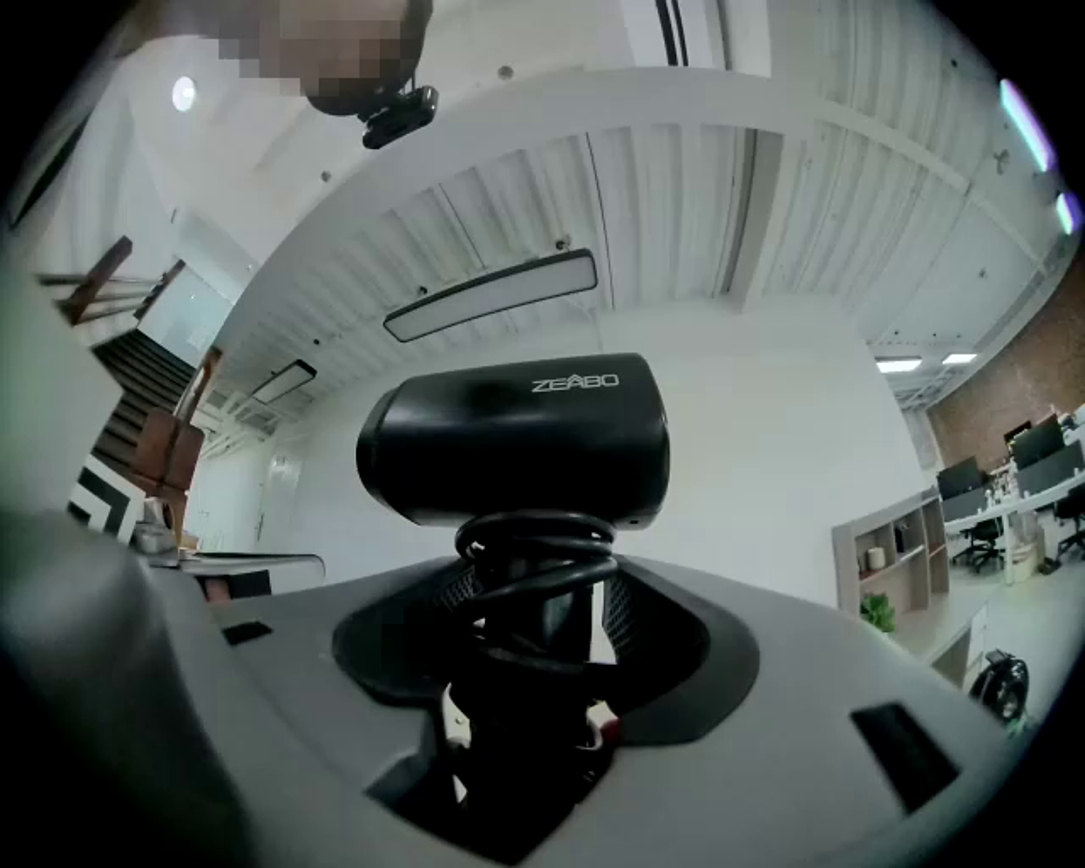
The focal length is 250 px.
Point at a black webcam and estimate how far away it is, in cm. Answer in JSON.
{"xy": [514, 443], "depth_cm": 8.9}
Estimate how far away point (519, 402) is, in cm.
9.3
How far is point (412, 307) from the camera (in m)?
1.195
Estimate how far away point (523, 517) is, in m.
0.088
